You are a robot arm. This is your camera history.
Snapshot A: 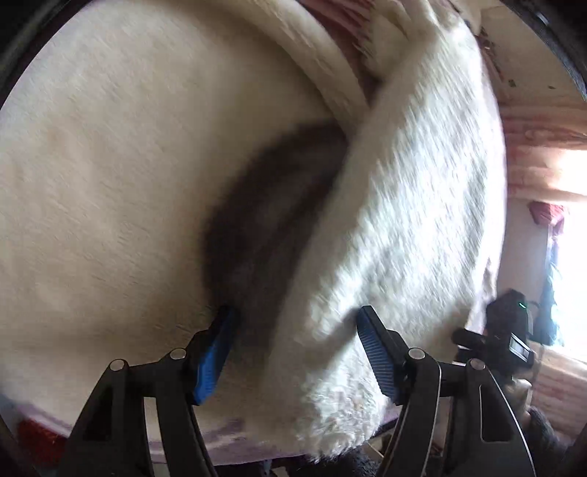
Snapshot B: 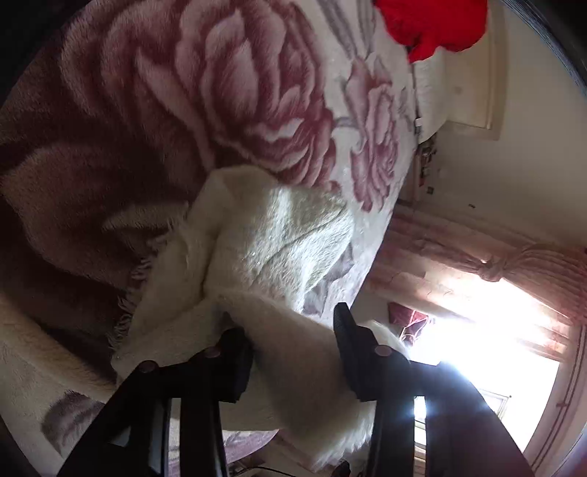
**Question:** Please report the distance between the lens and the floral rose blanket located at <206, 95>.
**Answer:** Roughly 14 cm

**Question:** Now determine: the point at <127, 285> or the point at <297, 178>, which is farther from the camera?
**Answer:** The point at <297, 178>

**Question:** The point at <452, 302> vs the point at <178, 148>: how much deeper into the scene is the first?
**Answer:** Roughly 100 cm

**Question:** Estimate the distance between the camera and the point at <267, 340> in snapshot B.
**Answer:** Roughly 10 cm

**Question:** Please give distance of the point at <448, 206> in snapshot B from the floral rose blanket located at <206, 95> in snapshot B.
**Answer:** Roughly 192 cm

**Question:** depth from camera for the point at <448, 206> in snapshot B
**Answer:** Roughly 151 cm

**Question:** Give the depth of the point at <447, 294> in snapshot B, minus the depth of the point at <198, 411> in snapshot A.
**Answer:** 108 cm

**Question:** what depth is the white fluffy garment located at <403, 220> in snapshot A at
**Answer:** Roughly 10 cm

